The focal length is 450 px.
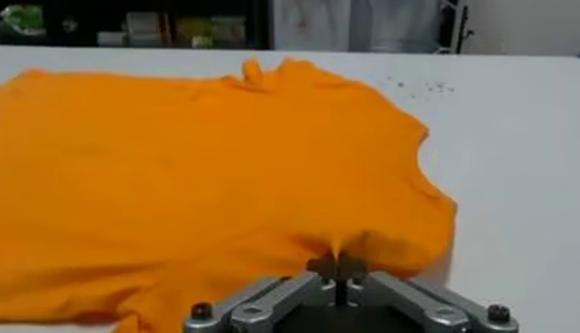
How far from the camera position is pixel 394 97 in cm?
58.9

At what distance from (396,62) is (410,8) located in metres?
1.510

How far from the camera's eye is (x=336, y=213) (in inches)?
14.57

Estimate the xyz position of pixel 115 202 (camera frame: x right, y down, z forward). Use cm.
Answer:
(-14.6, 3.0, 38.6)

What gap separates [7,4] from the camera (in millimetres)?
2025

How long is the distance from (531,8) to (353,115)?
6.440ft

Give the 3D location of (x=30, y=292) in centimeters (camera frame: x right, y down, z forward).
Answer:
(-17.0, 8.3, 30.4)

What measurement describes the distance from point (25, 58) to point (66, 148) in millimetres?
359

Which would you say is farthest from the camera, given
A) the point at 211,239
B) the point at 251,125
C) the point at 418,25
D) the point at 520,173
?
the point at 418,25

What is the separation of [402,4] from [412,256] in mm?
1960

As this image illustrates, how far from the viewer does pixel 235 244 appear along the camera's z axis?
1.083ft

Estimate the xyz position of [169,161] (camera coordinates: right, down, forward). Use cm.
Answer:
(-11.7, -0.6, 44.5)

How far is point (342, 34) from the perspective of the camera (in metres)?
1.773

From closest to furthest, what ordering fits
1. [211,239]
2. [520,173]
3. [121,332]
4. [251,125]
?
1. [121,332]
2. [211,239]
3. [520,173]
4. [251,125]

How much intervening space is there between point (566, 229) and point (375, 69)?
0.397 meters

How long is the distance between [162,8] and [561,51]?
1.908 meters

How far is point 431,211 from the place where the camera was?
0.368 meters

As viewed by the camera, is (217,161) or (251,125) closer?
(217,161)

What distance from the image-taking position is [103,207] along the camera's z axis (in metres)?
0.380

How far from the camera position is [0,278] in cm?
31.1

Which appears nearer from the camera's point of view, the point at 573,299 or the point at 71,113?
the point at 573,299

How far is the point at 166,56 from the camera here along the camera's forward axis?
2.409ft

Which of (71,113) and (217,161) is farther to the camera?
(71,113)
